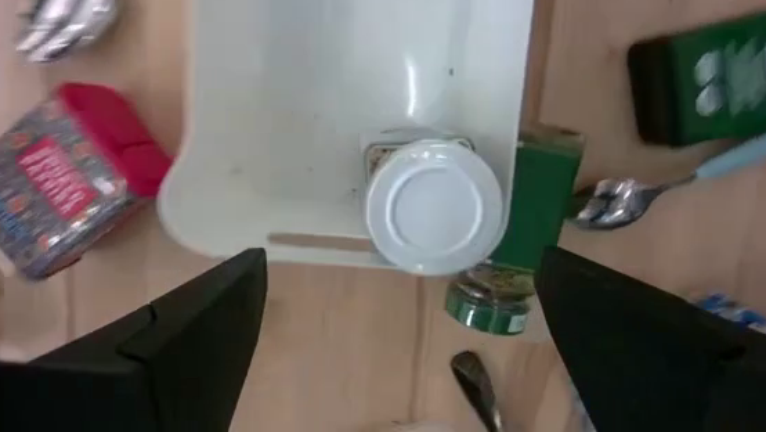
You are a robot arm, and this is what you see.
Which way the shiny spoon seen at (611, 204) moves to reach the lid seen at (433, 202), left or right in the image: left.
the lid seen at (433, 202) is the destination; in depth from the camera, the shiny spoon seen at (611, 204) goes closer
